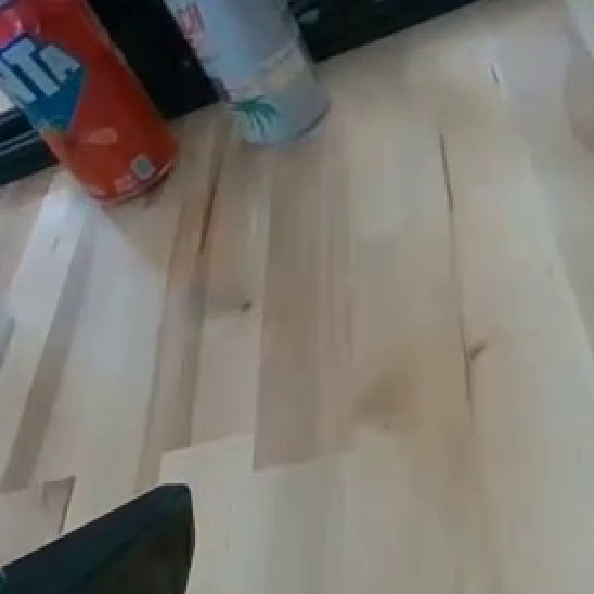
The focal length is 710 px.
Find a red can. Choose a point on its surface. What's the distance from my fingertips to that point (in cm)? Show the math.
Where the fingertips would meet: at (428, 516), depth ≈ 11.0 cm
Red can: at (42, 48), depth ≈ 35.4 cm
Ahead = object depth - fingertip depth = 35.4 - 11.0 = 24.4 cm
Right of the fingertips ≈ -17.4 cm
Down from the fingertips ≈ -19.4 cm
Distance = sqrt(ahead^2 + right^2 + down^2) = sqrt(24.4^2 + (-17.4)^2 + (-19.4)^2) = 35.7 cm
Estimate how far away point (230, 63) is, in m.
0.37
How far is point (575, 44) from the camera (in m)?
0.36
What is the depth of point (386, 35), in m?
0.44
